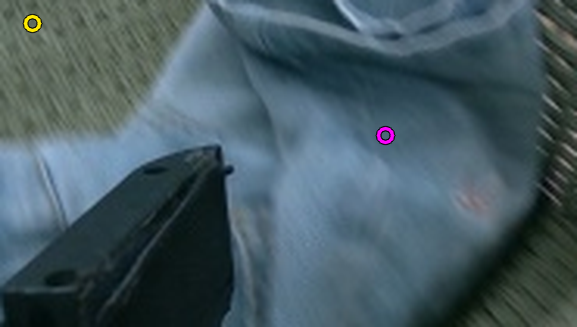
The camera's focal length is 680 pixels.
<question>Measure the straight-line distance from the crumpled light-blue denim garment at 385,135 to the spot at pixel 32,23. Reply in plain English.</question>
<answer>From the crumpled light-blue denim garment at 385,135 to the spot at pixel 32,23 it is 21.6 cm.</answer>
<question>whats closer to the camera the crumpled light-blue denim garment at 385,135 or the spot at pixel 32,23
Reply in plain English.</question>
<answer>Comparing the crumpled light-blue denim garment at 385,135 and the spot at pixel 32,23, the smaller distance from the camera belongs to the crumpled light-blue denim garment at 385,135.</answer>
